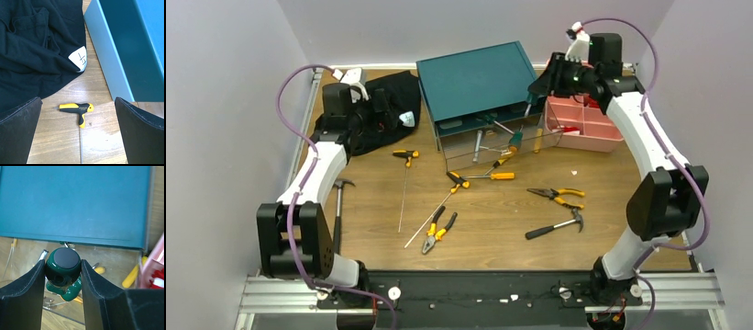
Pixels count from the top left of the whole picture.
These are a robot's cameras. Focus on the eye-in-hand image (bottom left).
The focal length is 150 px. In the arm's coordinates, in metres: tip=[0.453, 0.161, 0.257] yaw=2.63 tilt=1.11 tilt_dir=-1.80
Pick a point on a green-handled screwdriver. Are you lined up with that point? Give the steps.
Green-handled screwdriver: at (62, 259)
Going straight down, the gripper lands at: (63, 263)
Offset right in the image ≈ 0.008 m
Offset up in the image ≈ 0.002 m
Image right, in the arm's axes = (cos(yaw), sin(yaw)) = (cos(2.63), sin(2.63)) = (-0.872, 0.490)
Image up, in the arm's axes = (-sin(yaw), cos(yaw)) = (-0.490, -0.872)
Move = offset right × image right + offset up × image up = 0.008 × (-0.872, 0.490) + 0.002 × (-0.490, -0.872) = (-0.008, 0.002) m
New position = tip + move = (0.453, 0.161) + (-0.008, 0.002) = (0.445, 0.163) m
Length of the move = √((-0.008)² + 0.002²) = 0.008 m
Lined up (within 0.02 m)? 0.008 < 0.02, so yes
